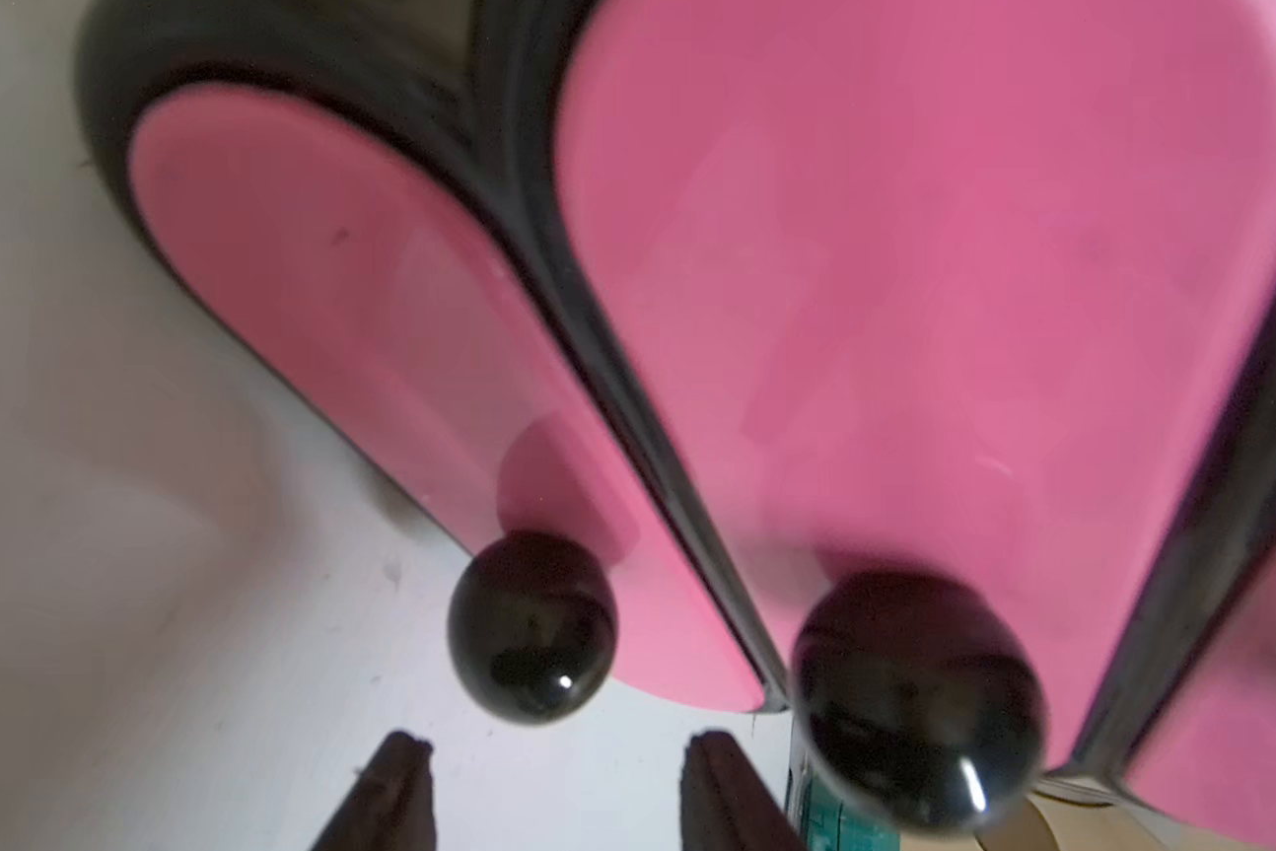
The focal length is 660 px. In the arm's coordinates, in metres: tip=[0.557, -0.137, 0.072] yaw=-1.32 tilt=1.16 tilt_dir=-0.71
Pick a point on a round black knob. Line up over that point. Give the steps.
Round black knob: pixel (535, 611)
Spot straight below the gripper: (320, 701)
Error right in the image ≈ 0.000 m
Error up in the image ≈ 0.020 m
Image right, in the arm's axes = (cos(yaw), sin(yaw)) = (cos(-1.32), sin(-1.32)) = (0.248, -0.969)
Image up, in the arm's axes = (-sin(yaw), cos(yaw)) = (0.969, 0.248)
Move = error right × image right + error up × image up = 0.000 × (0.248, -0.969) + 0.020 × (0.969, 0.248) = (0.019, 0.005) m
Goal = tip + move = (0.557, -0.137) + (0.019, 0.005) = (0.576, -0.132) m
Distance to move = √(0.019² + 0.005²) = 0.01965 m
Already lined up (within 0.02 m)? 0.01965 < 0.02, so yes
